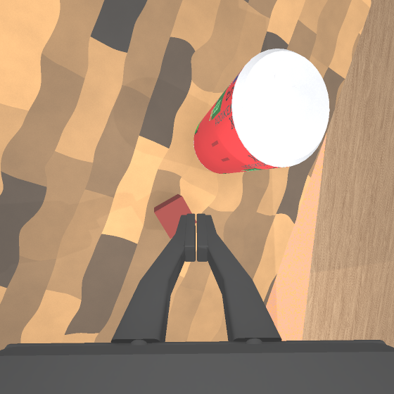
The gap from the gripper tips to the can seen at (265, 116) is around 8.5 cm.
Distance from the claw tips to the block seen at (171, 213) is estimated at 4.7 cm.
